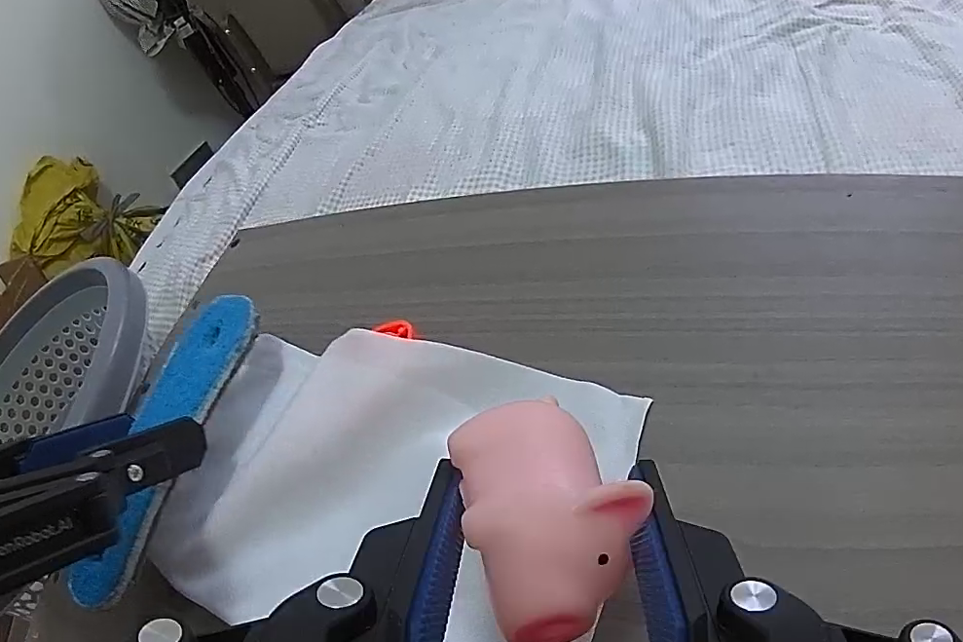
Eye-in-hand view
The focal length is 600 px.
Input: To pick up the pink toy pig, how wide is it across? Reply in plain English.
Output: Looks like 3.2 cm.
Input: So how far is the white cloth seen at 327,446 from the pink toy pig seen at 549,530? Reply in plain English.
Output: About 11.2 cm apart.
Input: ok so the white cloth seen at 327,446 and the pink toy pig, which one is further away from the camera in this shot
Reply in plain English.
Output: The white cloth, I'd say.
